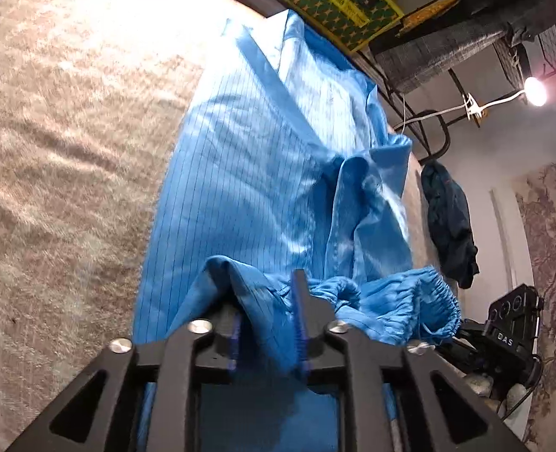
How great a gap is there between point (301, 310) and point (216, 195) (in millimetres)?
98

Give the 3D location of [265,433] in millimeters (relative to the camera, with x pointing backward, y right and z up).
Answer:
(-137, -7, -141)

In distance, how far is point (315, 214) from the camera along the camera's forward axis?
220 millimetres

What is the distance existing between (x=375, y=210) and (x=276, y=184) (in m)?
0.111

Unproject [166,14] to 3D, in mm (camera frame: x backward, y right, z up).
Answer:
(-197, -120, 228)

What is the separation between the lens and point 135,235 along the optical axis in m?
0.143

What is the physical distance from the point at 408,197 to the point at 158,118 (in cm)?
42.0

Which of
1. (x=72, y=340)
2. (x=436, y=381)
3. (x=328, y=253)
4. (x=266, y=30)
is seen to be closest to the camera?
(x=436, y=381)

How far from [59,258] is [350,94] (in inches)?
15.63

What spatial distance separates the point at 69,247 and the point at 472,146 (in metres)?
1.713

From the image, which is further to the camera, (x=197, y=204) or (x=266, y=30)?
(x=266, y=30)

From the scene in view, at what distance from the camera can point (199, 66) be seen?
0.207m

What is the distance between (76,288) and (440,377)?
6.65 inches

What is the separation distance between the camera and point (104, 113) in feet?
0.469

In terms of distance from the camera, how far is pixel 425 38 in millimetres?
552

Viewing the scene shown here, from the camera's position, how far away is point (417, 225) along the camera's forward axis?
1.394 ft

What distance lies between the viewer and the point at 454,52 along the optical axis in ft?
1.694

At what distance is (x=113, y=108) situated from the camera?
5.83 inches

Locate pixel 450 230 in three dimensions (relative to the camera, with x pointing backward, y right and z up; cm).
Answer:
(-43.1, 33.3, -1.2)

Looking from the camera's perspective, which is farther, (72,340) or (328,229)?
(328,229)

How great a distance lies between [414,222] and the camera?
1.377 feet

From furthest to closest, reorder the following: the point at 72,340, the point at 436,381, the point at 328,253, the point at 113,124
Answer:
the point at 328,253, the point at 113,124, the point at 72,340, the point at 436,381
